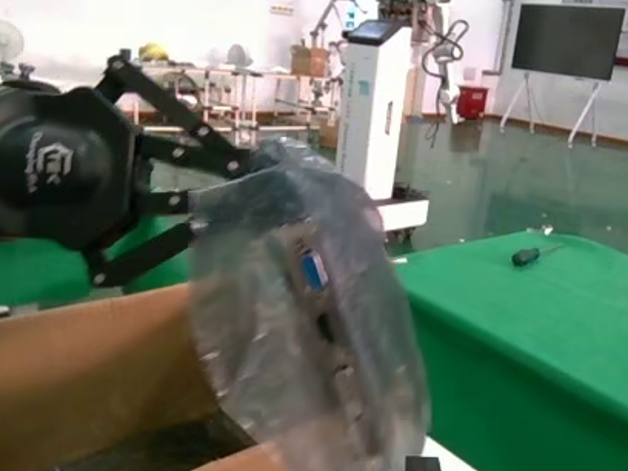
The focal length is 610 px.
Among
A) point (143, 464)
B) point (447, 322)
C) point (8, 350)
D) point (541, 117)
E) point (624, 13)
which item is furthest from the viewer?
point (541, 117)

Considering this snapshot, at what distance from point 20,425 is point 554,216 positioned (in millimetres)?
4220

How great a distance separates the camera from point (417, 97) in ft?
21.218

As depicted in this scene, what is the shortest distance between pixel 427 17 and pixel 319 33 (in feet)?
10.325

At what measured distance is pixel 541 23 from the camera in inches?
254.67

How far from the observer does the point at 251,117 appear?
5930mm

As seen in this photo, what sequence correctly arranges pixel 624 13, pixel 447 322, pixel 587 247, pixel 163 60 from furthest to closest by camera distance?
pixel 624 13 → pixel 163 60 → pixel 587 247 → pixel 447 322

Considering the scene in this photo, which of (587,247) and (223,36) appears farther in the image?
(223,36)

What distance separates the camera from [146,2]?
547.8cm

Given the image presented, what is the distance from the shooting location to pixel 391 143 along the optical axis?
3.165m

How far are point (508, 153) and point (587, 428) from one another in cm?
571.9

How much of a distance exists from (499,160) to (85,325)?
5659 mm

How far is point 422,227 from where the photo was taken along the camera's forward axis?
377.2cm

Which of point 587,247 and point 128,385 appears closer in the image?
point 128,385

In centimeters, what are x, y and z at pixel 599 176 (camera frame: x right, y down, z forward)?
(273.4, -57.3, 551.5)

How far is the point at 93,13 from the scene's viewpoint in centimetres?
532.1

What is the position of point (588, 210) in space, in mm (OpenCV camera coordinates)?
(2124, -199, 4458)

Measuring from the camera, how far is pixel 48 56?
5.269m

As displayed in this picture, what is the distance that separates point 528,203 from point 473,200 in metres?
0.444

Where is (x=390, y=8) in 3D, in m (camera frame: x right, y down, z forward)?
(0.416, -1.230, 3.270)

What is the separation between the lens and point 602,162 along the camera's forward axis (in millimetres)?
6075

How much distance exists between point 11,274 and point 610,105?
22.054ft
